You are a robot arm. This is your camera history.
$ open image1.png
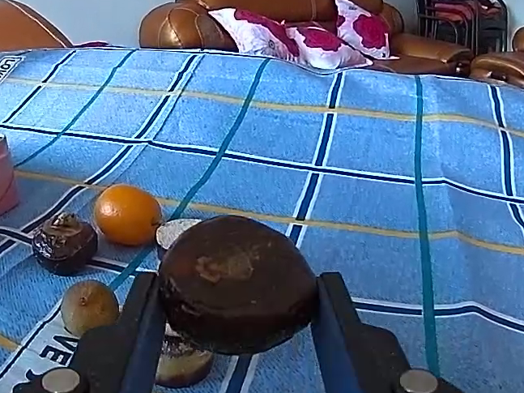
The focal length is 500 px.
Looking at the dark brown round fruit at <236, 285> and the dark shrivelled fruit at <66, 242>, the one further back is the dark shrivelled fruit.
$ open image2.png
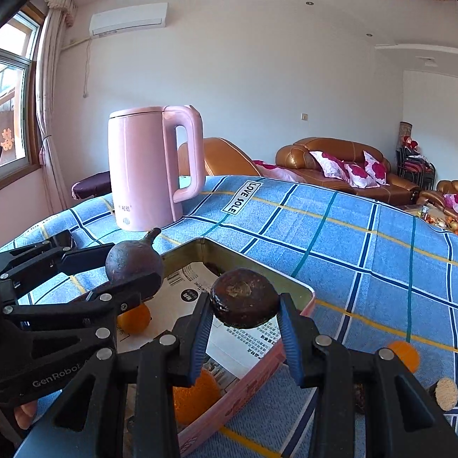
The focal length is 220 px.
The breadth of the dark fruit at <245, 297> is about 0.03 m.
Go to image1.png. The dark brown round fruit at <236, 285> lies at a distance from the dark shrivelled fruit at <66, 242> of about 0.17 m.
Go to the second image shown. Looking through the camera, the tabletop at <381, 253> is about 0.26 m away.
